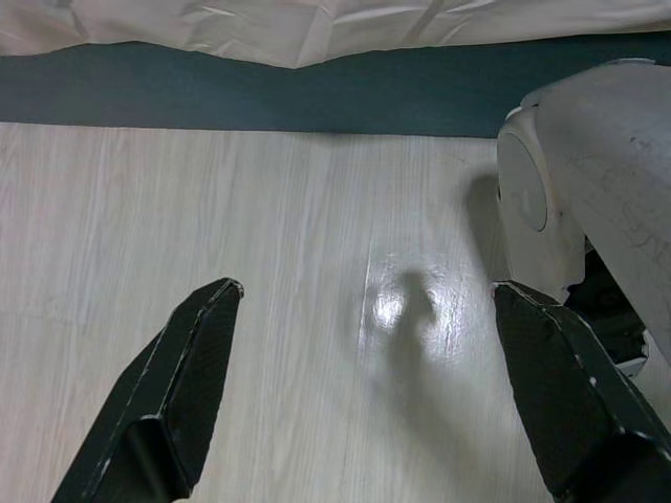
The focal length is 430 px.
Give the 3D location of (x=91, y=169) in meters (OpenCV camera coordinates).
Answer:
(-0.348, -0.113, 0.597)

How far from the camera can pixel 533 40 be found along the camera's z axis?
0.924 feet

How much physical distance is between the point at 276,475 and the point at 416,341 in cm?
21.9

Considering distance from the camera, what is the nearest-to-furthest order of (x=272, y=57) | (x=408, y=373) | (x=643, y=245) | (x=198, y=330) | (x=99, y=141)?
(x=198, y=330)
(x=643, y=245)
(x=272, y=57)
(x=408, y=373)
(x=99, y=141)

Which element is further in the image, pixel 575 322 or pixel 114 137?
pixel 114 137

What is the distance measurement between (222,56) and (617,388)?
36.7cm

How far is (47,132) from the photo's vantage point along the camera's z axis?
626 millimetres

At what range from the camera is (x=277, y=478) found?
475mm

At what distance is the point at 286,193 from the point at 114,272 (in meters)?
0.254

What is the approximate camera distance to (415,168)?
503 millimetres

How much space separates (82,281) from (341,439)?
1.312 ft

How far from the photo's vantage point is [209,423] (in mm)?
83

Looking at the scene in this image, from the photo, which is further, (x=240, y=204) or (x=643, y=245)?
(x=240, y=204)

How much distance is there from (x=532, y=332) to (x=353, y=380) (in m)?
0.410

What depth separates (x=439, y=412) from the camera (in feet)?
1.501

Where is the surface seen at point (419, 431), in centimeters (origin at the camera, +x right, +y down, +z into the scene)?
(8.8, 19.6, 45.8)

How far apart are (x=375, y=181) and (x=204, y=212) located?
22.3 cm

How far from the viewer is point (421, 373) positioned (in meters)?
0.467

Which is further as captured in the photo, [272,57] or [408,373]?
[408,373]

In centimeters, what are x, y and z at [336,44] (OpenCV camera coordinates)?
(-0.2, -15.1, 31.3)

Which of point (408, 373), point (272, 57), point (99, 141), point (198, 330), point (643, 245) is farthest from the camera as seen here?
point (99, 141)

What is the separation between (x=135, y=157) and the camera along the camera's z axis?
0.585 meters

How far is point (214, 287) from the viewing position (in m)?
0.099
